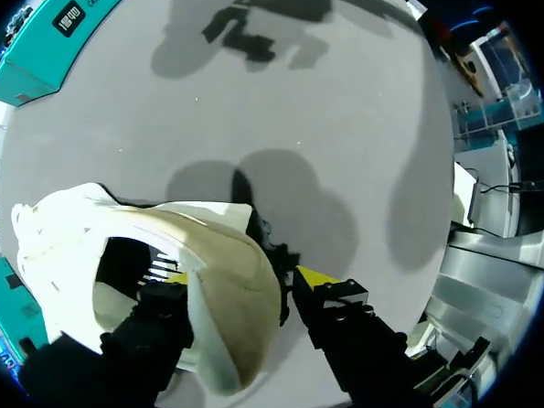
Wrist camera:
Of the spot at pixel <283, 178> and the spot at pixel <410, 273>, which sits deeper in the scene?
The spot at pixel <410, 273> is further.
Quick one: depth of the spot at pixel <225, 173>?
The depth is 15.4 cm.
In this picture, how far from the camera is the spot at pixel <341, 146>?
16.6 cm, roughly.
